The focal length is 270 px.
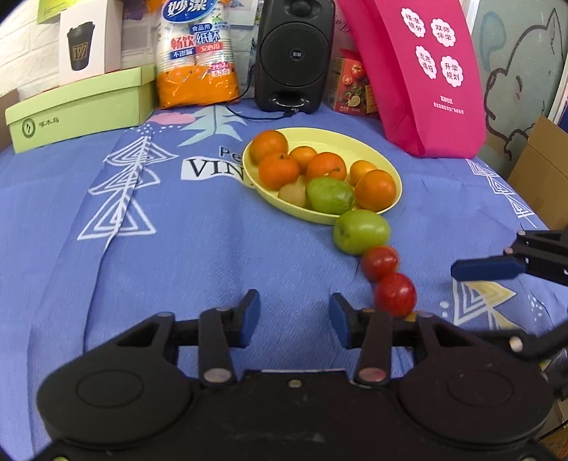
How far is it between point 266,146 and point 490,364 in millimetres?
270

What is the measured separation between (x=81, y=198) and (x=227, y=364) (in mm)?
246

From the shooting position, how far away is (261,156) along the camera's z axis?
0.891 feet

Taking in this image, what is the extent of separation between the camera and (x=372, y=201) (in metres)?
0.248

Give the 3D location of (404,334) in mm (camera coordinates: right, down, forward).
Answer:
(42, 38, 89)

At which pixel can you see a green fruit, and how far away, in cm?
(361,231), 19.8 cm

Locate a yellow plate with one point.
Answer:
(369,145)

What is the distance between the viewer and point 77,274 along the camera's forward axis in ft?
0.470

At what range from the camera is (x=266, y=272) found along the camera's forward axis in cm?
18.3

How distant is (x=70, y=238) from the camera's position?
16.4cm

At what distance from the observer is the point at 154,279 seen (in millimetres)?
159

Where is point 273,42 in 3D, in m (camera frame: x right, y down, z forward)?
(-0.032, -0.306, 0.338)

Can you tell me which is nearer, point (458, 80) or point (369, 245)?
point (369, 245)

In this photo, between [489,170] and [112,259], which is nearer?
[112,259]

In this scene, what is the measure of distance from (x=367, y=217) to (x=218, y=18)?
0.426 metres

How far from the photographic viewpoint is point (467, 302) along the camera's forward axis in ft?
0.594

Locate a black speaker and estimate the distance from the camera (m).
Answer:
(294, 53), 0.356 m

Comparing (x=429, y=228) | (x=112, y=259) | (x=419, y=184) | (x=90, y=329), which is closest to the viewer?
(x=90, y=329)

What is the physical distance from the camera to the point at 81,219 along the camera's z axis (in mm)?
182

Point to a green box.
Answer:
(82, 106)

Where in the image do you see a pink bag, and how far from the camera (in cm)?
[426, 71], 36.9 cm

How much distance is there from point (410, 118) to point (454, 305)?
11.73 inches

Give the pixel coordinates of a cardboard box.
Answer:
[543, 170]
